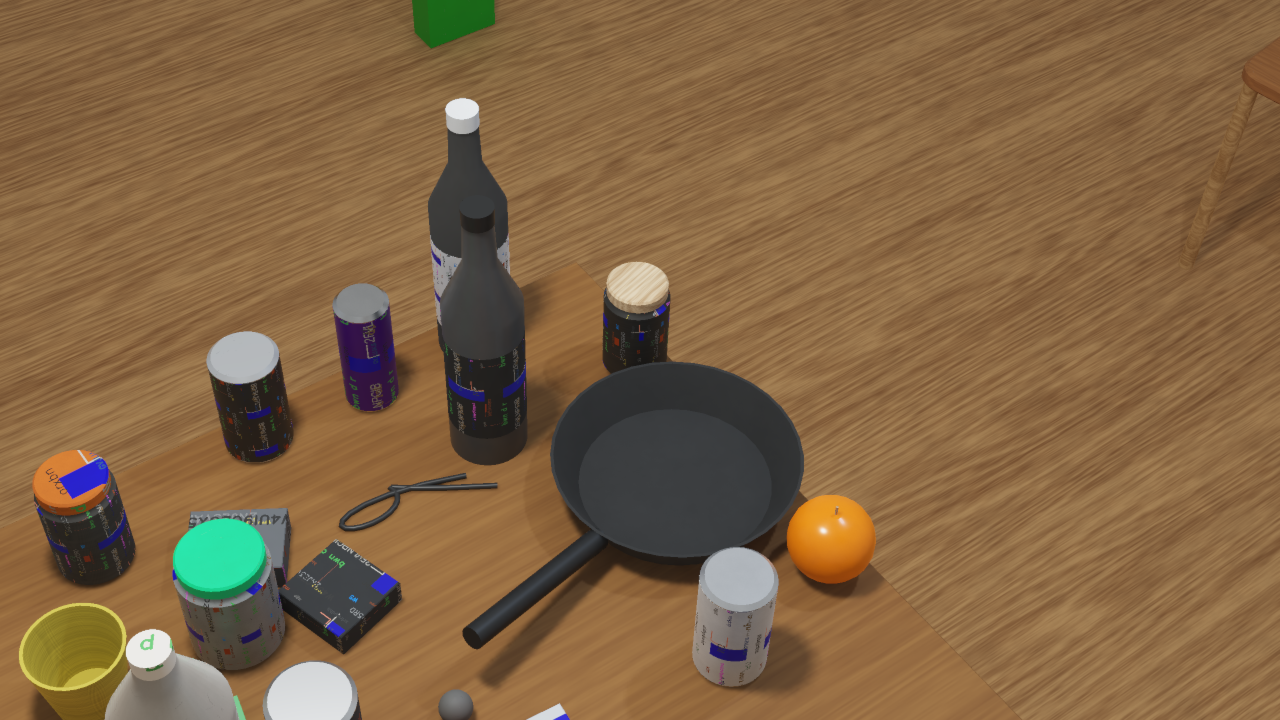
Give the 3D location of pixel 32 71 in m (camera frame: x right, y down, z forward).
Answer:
(-1.265, -0.601, 3.517)

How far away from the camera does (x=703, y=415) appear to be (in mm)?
1684

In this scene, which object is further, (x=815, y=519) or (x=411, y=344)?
(x=411, y=344)

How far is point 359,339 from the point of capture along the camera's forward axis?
62.88 inches

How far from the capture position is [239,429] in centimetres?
158.9

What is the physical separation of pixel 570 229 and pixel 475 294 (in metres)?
1.763

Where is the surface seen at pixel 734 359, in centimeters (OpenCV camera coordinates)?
(16.9, -0.1, 301.8)

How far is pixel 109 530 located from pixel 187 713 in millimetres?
388

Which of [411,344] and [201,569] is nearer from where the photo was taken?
[201,569]

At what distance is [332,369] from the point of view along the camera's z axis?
2.972m

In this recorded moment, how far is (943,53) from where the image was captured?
3.658 m

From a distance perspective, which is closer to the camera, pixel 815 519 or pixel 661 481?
pixel 815 519

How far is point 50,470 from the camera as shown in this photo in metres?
1.466

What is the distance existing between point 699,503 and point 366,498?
0.317 metres

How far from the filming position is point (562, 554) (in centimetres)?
150.3

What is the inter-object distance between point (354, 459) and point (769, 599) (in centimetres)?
46.4

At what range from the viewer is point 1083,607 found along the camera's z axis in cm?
267.5
